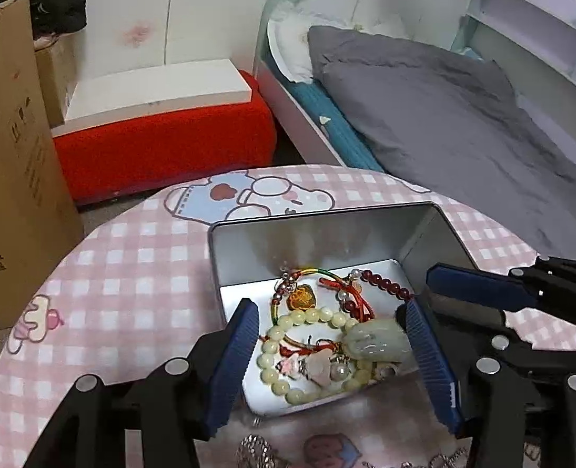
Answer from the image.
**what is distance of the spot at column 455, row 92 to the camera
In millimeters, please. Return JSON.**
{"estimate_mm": 1003}

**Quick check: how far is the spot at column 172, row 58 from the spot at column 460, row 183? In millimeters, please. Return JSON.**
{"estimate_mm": 1086}

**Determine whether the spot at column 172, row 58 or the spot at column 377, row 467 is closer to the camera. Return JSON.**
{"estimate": "spot at column 377, row 467"}

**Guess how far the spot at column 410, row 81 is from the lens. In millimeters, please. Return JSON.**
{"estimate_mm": 968}

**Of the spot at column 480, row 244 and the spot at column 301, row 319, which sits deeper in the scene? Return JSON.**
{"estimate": "spot at column 480, row 244"}

